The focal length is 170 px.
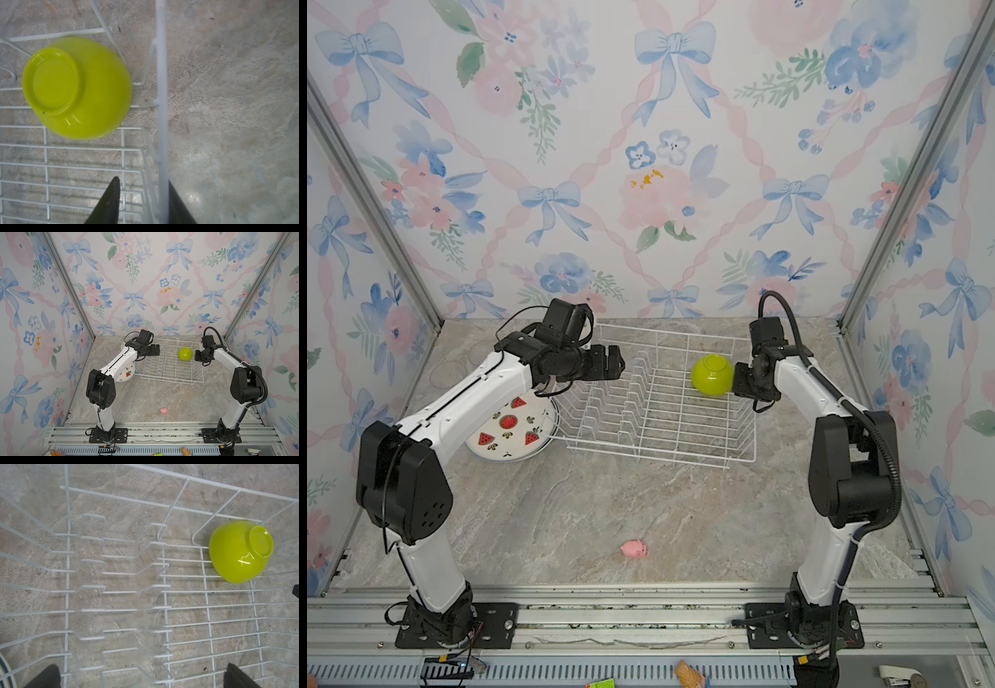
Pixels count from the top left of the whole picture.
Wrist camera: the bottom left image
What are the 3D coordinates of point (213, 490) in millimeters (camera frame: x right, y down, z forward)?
(140, -177, 383)

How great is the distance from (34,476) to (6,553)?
0.121 meters

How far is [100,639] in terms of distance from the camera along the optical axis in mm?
253

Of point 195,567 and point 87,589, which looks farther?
point 195,567

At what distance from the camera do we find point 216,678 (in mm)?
311

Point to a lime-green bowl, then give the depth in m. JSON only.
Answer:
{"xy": [237, 552], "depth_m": 0.274}

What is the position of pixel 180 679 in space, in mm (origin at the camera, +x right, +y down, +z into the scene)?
(52, 163, 287)

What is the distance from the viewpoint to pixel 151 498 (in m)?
0.325

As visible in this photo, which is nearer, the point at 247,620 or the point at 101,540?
the point at 101,540

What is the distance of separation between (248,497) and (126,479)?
0.299 meters

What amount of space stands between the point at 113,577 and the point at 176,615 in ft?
0.411

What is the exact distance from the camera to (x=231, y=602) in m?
0.351

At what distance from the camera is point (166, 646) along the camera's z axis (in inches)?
11.35

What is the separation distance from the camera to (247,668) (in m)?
0.339

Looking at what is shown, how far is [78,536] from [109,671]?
20.0 centimetres

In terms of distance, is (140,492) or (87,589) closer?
(87,589)

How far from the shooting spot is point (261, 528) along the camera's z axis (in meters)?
0.278

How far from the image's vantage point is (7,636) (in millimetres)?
214
